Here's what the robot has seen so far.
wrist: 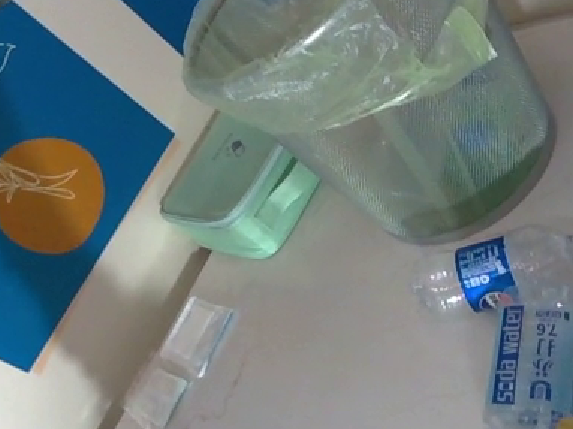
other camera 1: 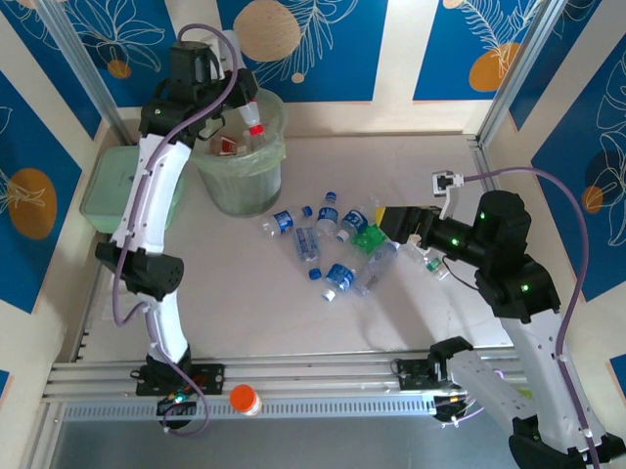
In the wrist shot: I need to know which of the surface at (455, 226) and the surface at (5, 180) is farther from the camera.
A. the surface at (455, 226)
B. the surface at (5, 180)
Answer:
B
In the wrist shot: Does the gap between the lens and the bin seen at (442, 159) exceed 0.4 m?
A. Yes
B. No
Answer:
A
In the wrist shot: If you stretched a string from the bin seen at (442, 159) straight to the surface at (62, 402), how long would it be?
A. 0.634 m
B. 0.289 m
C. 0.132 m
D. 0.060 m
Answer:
A
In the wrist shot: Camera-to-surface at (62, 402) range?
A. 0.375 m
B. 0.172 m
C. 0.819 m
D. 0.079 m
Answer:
C
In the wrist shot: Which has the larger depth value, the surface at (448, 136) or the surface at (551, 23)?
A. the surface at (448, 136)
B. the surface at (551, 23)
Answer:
B
